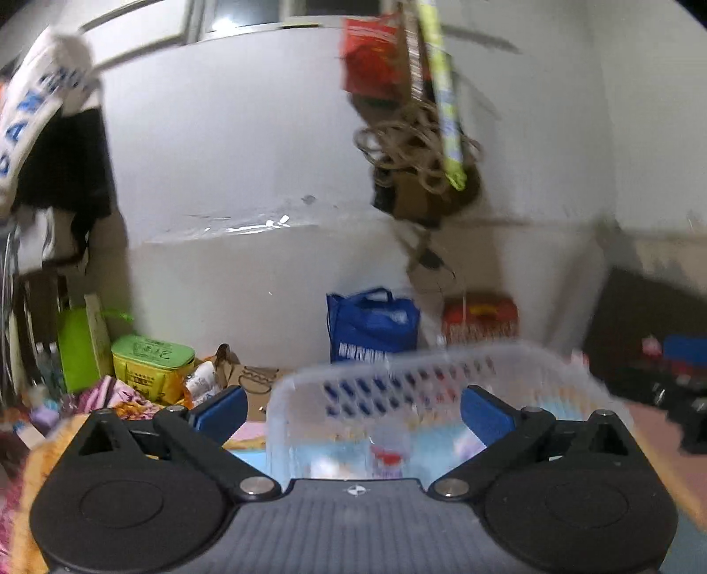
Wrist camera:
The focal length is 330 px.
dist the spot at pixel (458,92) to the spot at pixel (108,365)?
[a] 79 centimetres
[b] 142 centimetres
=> [b] 142 centimetres
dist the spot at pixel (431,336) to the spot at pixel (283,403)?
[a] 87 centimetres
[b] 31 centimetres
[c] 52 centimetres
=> [a] 87 centimetres
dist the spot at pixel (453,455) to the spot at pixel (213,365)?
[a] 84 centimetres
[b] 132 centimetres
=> [a] 84 centimetres
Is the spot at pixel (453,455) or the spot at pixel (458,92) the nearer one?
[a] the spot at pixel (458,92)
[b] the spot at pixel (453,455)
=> [b] the spot at pixel (453,455)
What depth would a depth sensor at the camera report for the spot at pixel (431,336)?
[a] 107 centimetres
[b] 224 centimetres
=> [a] 107 centimetres
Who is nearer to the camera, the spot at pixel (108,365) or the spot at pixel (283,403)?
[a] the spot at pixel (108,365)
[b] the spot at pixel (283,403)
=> [b] the spot at pixel (283,403)
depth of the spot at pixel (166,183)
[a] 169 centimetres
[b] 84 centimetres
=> [b] 84 centimetres
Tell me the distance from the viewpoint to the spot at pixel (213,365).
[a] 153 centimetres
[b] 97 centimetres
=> [b] 97 centimetres
